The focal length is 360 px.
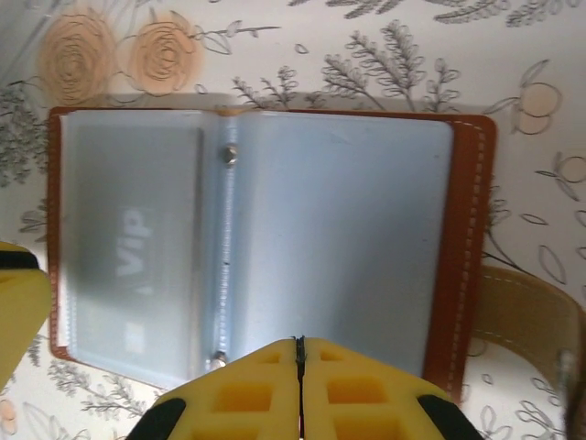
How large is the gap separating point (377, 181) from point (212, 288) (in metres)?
0.063

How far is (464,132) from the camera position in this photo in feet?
0.309

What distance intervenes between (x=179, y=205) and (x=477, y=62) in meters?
0.099

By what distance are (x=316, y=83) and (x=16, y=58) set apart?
0.132 m

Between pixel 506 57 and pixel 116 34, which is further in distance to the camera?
pixel 116 34

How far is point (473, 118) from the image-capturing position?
97 mm

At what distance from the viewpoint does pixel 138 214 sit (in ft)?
0.404

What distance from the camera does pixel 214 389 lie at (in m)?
0.066

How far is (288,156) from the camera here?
0.348 feet

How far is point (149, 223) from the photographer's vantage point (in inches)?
4.81

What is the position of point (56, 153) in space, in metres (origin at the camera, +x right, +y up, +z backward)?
(-0.094, 0.026, -0.139)

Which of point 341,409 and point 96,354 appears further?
point 96,354

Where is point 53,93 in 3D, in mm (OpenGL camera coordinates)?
(-99, 52, -145)

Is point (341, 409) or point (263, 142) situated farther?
point (263, 142)

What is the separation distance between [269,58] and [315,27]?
0.017 meters

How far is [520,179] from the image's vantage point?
0.096 meters

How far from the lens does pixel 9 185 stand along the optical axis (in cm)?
15.8
